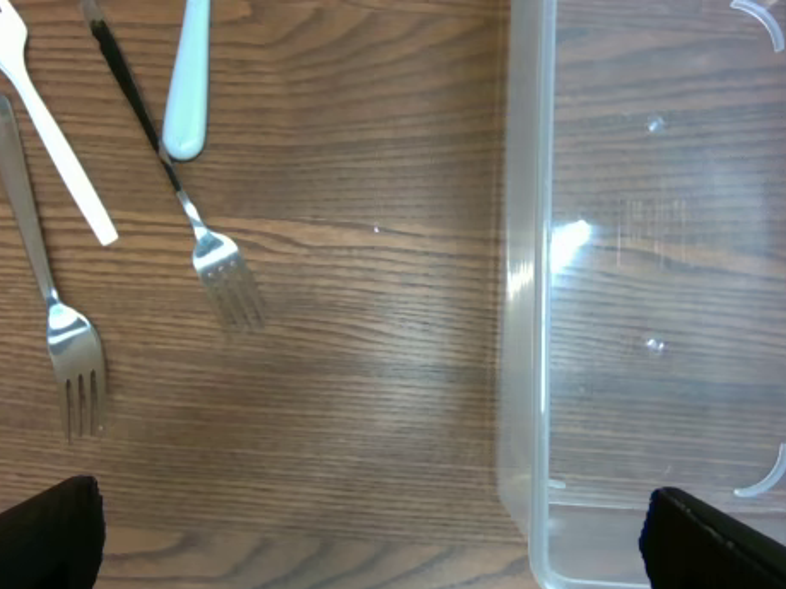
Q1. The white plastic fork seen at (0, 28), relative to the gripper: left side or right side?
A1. Easy: left.

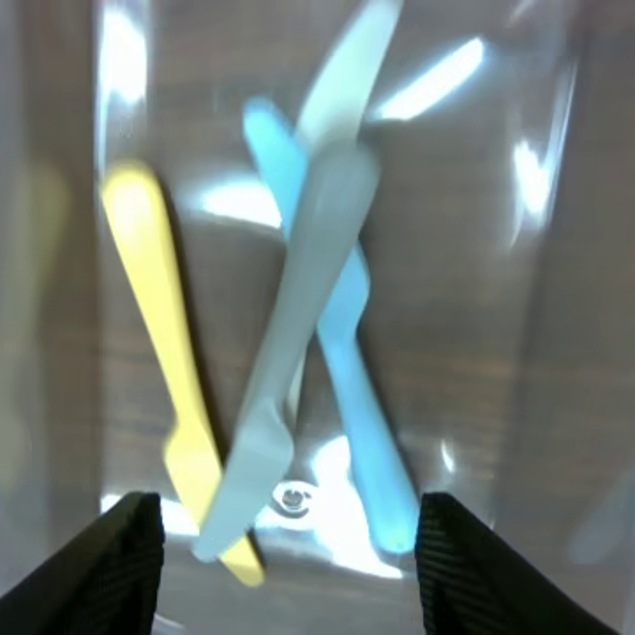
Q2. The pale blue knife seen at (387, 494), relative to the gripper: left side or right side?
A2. Easy: right.

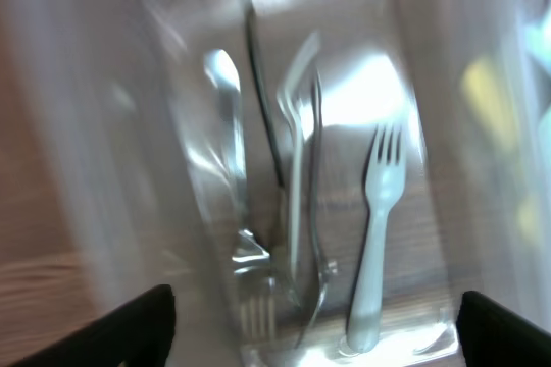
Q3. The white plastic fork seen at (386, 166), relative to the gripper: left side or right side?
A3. Easy: right.

